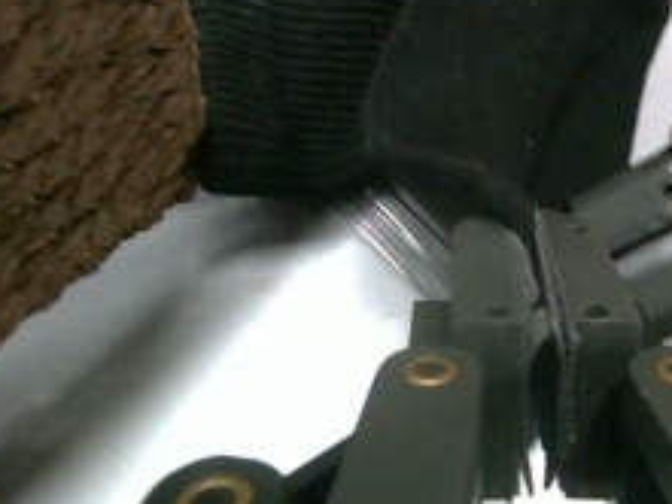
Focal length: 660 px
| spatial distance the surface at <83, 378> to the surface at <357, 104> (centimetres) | 7.6 |
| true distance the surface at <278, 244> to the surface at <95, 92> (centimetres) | 5.7 |
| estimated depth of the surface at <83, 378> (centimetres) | 13.8 |
